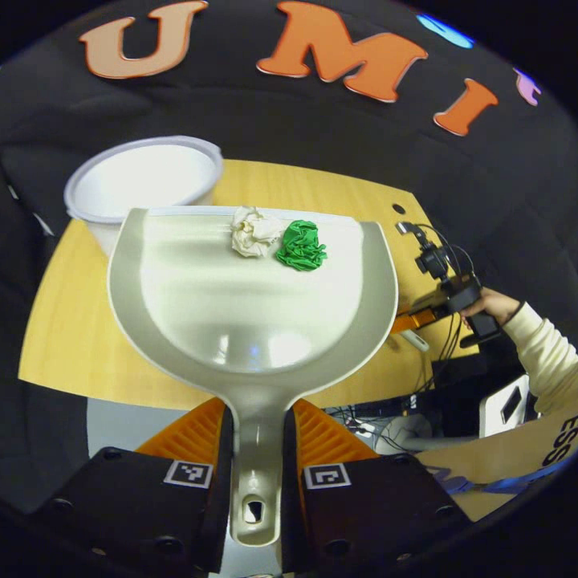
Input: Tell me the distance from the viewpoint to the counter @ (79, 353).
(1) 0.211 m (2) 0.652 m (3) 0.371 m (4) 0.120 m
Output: 3
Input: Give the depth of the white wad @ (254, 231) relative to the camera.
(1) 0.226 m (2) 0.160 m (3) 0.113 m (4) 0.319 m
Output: 2
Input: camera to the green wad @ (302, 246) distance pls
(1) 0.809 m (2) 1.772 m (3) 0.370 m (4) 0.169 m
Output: 4
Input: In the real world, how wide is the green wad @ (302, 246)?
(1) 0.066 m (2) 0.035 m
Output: 2
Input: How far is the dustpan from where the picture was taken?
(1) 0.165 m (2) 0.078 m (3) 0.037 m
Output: 1
